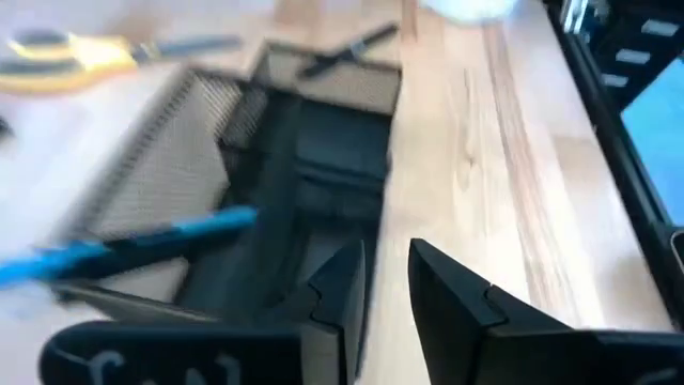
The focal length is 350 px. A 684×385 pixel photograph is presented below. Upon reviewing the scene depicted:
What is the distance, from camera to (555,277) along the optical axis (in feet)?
0.78

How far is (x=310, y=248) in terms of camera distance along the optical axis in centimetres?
22.4

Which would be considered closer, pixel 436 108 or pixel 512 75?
pixel 436 108

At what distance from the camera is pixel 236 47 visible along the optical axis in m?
0.34

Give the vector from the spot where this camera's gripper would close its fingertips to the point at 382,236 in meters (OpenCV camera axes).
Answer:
(0.015, 0.009, 0.128)

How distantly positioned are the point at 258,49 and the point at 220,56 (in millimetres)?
37

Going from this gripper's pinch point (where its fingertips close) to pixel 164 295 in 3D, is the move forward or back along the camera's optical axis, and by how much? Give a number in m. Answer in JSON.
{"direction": "forward", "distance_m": 0.085}

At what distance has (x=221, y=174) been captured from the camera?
24.7 cm

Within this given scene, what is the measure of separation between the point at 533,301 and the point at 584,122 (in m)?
0.21

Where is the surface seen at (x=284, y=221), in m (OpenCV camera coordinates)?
(-0.040, 0.017, 0.228)

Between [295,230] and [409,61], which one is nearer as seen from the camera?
[295,230]

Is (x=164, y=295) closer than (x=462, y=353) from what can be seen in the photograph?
No

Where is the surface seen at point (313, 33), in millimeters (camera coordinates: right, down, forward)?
(-34, -173, 369)

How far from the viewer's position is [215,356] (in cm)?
3.5

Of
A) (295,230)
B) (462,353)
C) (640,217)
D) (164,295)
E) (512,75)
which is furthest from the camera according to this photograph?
(512,75)

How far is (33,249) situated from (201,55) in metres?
0.21

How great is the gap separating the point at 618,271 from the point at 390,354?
182mm

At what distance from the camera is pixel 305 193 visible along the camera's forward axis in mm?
248

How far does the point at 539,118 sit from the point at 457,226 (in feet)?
0.54

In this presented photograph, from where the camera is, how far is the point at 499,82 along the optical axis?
358 mm

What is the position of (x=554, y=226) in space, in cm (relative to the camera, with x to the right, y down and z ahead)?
(15.8, 2.3, 26.1)

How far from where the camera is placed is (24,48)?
0.981 ft

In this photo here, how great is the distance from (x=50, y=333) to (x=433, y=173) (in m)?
0.26

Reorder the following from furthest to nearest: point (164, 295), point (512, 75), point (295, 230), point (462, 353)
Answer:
point (512, 75), point (295, 230), point (164, 295), point (462, 353)

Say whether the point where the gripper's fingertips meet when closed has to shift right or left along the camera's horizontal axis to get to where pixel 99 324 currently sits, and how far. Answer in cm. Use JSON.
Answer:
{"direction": "left", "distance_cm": 3.5}

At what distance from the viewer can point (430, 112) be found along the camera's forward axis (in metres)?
0.32

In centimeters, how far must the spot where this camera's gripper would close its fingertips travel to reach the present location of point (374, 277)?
11.5
